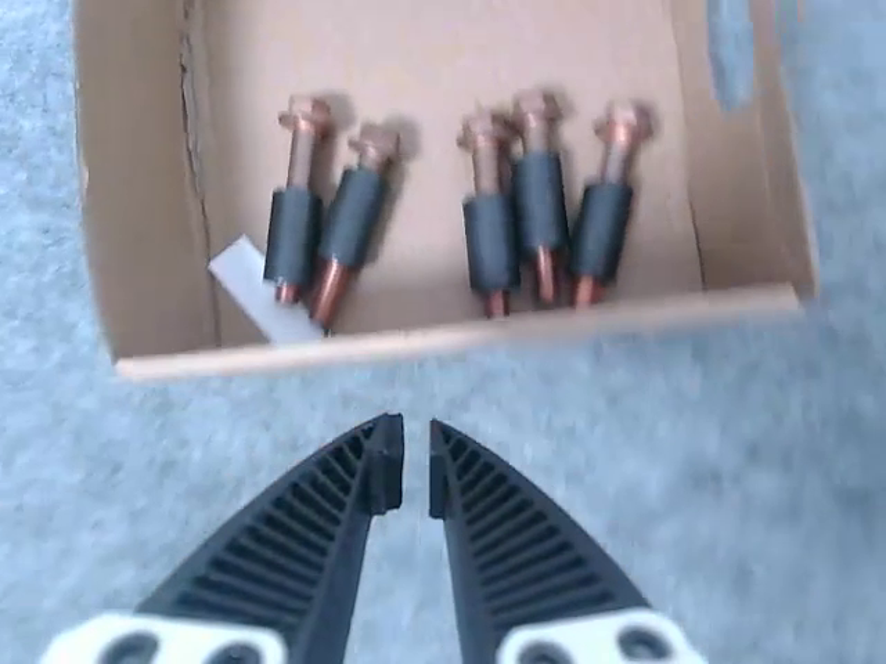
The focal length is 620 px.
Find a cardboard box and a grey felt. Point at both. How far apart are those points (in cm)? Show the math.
Cardboard box: pixel (186, 82), depth ≈ 23.5 cm
Grey felt: pixel (717, 455), depth ≈ 22.6 cm
Gap in the image plane ≈ 24.0 cm
Depth gap = 23.5 - 22.6 = 0.9 cm
Straight-line distance = √(gap in the image plane² + depth gap²) = √(24.0² + 0.9²) = 24.0 cm
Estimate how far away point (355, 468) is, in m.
0.115
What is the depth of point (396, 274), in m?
0.234
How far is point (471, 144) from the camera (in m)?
0.226
